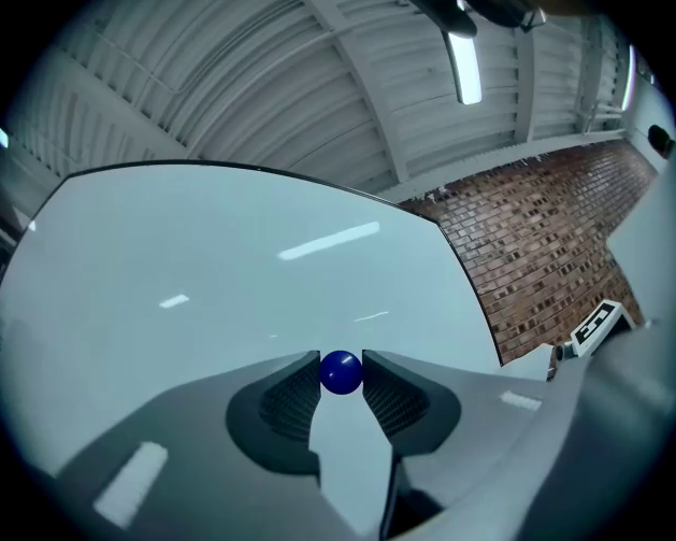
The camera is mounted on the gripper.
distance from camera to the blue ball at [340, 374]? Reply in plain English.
The estimated depth of the blue ball at [340, 374] from the camera is 3.9 inches.

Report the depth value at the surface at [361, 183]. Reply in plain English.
In this image, the depth of the surface at [361, 183] is roughly 48.9 inches.

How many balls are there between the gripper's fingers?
one

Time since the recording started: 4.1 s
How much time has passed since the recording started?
4.1 s

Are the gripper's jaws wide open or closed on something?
closed on something

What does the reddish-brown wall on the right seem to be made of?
brick

